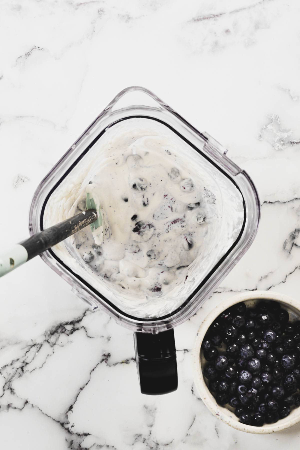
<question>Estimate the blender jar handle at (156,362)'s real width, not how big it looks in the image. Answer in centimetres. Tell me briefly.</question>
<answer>Close to 3.1 centimetres.</answer>
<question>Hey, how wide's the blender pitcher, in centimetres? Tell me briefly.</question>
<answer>I'd estimate 18.0 centimetres.</answer>
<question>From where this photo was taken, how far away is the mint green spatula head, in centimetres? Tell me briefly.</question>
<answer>Close to 50.5 centimetres.</answer>
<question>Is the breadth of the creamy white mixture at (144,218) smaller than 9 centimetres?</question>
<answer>No</answer>
